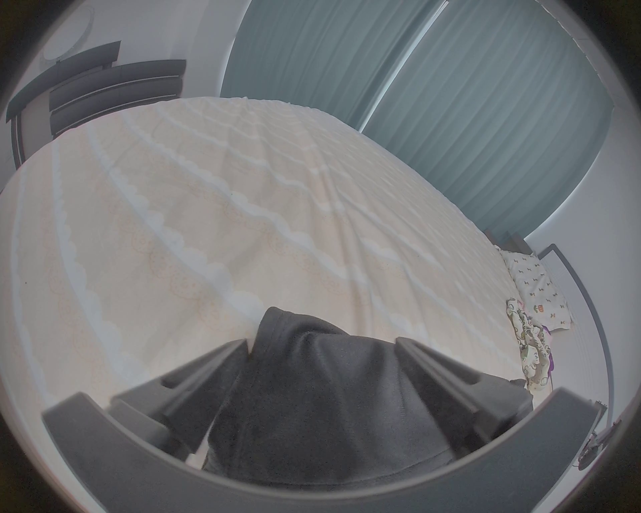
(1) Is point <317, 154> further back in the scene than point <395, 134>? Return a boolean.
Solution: false
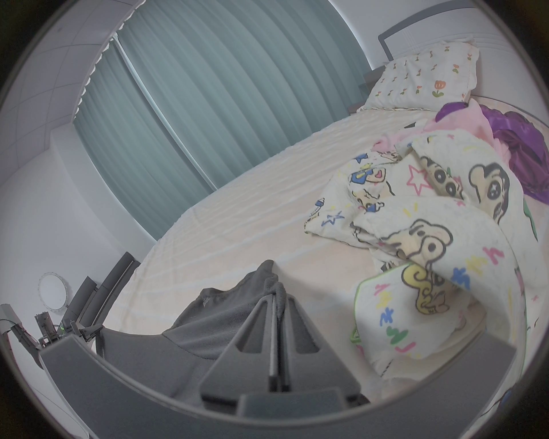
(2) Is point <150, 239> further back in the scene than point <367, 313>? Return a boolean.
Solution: true
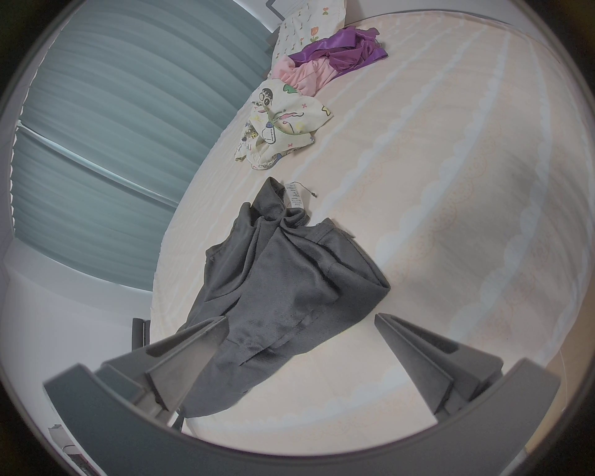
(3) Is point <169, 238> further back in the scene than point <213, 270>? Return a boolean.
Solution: true
